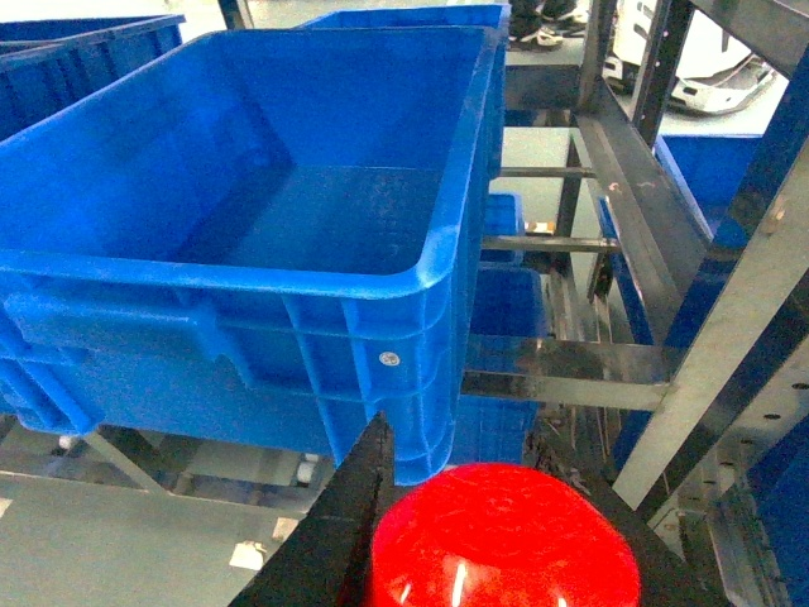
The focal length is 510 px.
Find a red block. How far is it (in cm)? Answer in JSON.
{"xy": [499, 538], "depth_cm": 6.2}
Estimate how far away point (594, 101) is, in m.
0.899
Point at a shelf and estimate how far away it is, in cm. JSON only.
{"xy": [708, 329], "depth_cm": 33.1}
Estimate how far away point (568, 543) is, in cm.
6.2
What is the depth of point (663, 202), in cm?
55.3
